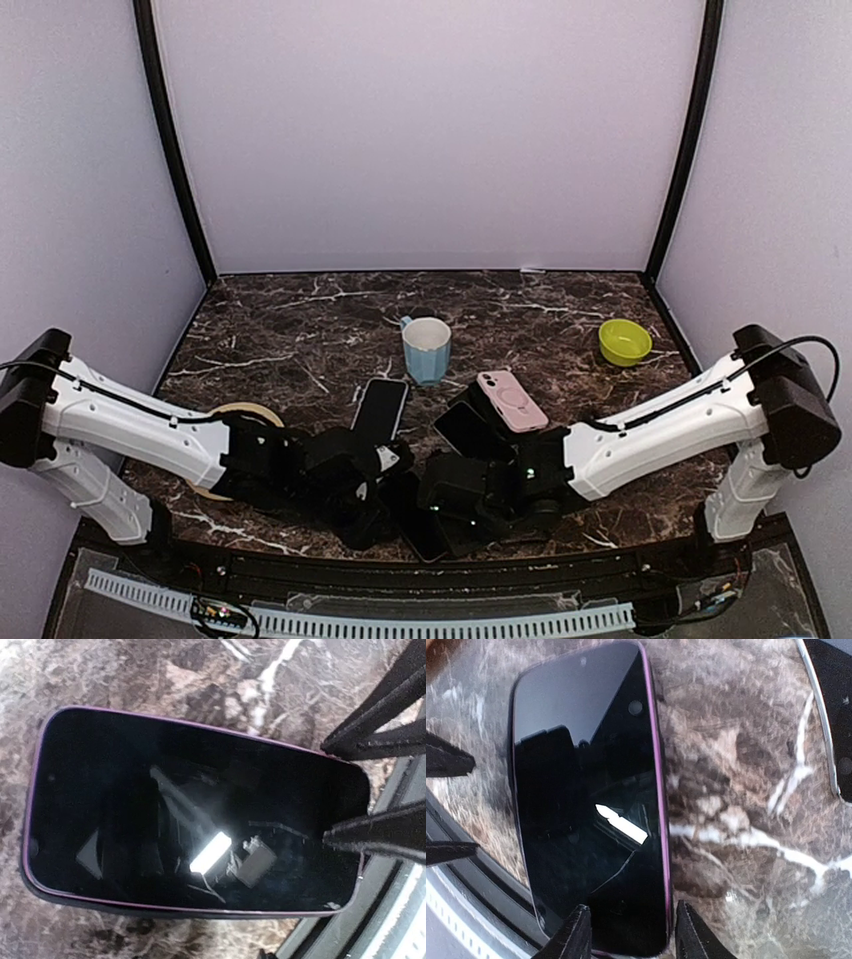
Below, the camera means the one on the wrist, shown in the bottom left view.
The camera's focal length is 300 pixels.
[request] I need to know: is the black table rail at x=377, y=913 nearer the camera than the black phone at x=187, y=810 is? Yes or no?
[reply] No
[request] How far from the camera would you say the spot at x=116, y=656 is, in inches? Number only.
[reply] 4.8
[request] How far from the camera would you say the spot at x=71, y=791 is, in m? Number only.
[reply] 0.097
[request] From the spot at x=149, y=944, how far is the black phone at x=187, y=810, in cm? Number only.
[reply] 6.3
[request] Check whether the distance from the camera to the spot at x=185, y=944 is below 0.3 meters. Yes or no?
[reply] Yes
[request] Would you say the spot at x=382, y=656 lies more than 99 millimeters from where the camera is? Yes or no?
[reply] Yes
